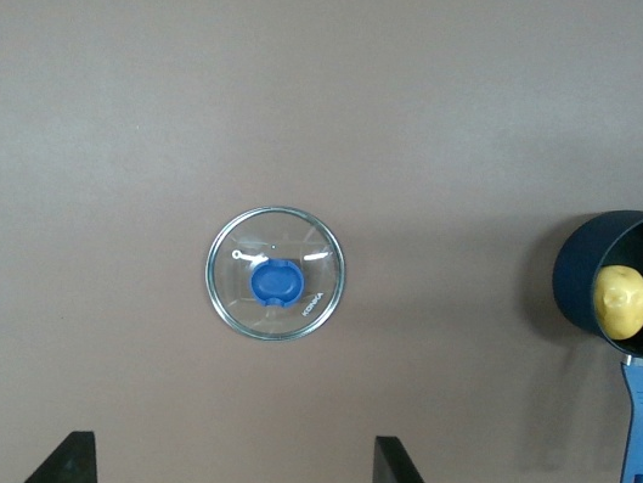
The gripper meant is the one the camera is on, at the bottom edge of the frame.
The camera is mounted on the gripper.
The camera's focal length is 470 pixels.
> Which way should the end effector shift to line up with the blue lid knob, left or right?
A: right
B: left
A
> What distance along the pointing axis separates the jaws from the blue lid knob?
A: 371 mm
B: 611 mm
A
